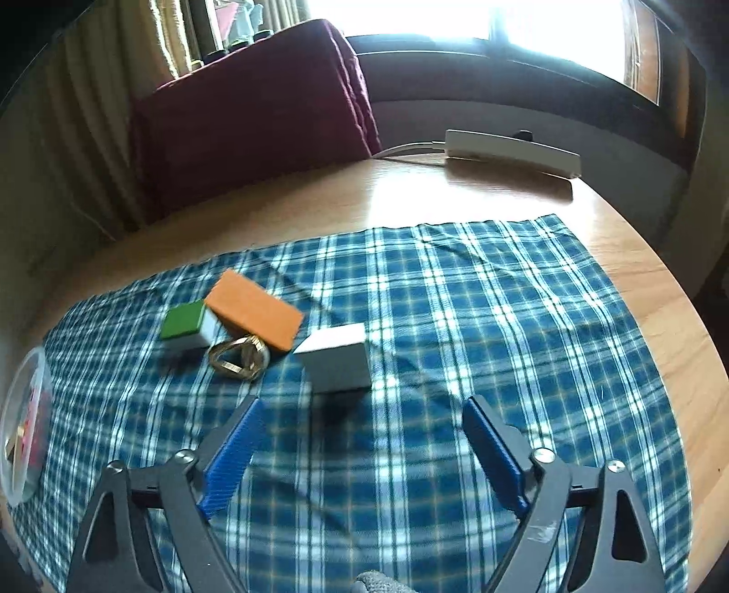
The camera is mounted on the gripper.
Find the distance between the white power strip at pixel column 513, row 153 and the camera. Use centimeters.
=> roughly 27.0 cm
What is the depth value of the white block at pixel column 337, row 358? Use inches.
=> roughly 4.7 in
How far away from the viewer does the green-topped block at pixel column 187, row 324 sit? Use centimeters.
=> roughly 16.4 cm
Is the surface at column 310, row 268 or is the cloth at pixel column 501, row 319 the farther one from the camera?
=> the surface at column 310, row 268
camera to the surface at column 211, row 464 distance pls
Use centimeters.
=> roughly 6.3 cm
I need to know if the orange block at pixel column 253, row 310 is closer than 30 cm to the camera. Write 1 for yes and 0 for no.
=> 1
